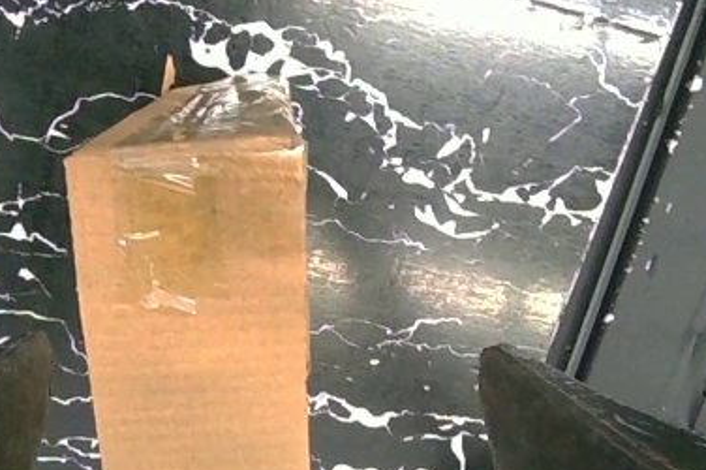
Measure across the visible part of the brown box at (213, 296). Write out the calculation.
Real size ≈ 5.0 cm
Endpoints: (80, 301), (305, 293)
Apparent size = √((305 − 80)² + (301 − 293)²) = 225 px
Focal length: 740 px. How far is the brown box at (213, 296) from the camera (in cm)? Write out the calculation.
Distance = focal length × real size / apparent size = 740 × 5.0 / 225 = 16.4 cm
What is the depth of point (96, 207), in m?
0.155
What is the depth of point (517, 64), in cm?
32.4
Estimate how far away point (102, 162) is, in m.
0.153
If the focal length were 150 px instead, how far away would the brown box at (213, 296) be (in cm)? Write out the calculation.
Distance = focal length × real size / apparent size = 150 × 5.0 / 225 = 3.3 cm
